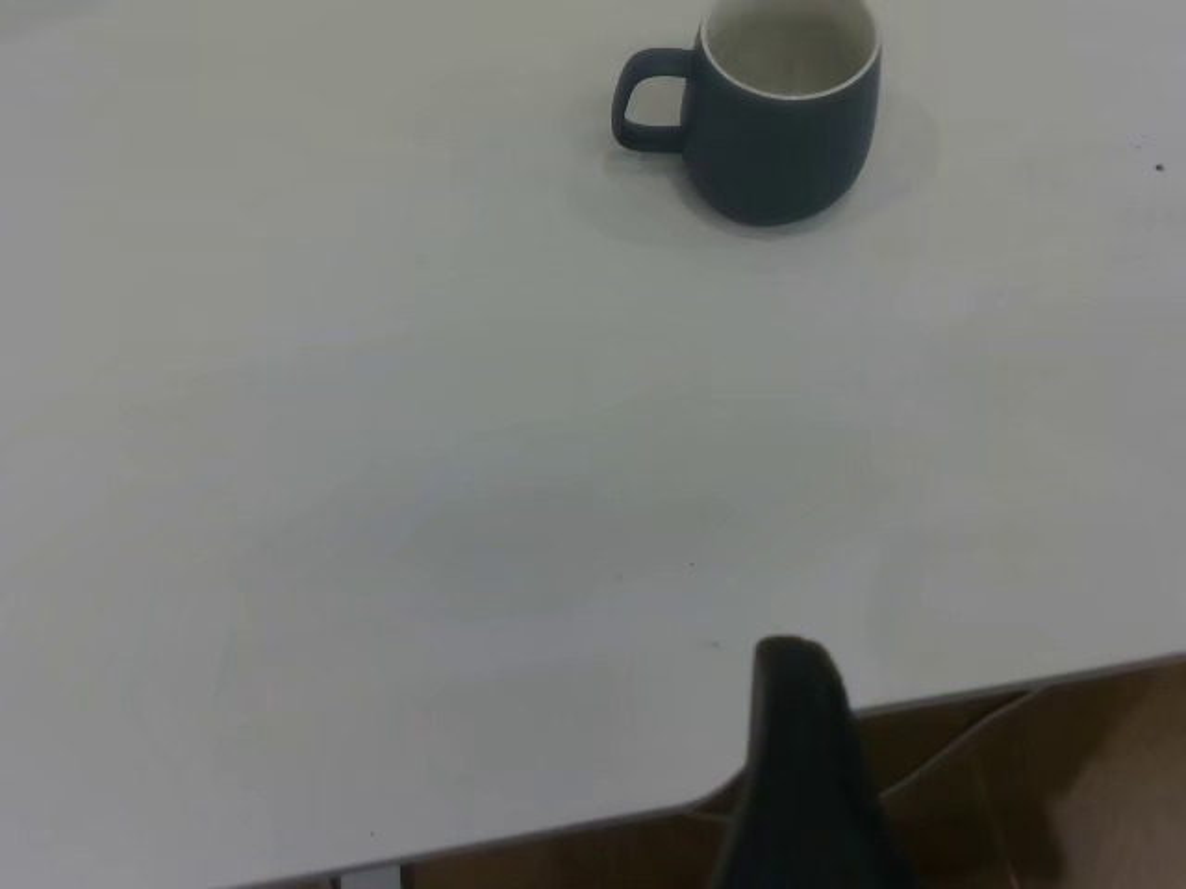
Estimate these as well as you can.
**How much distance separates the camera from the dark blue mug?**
roughly 48.1 cm

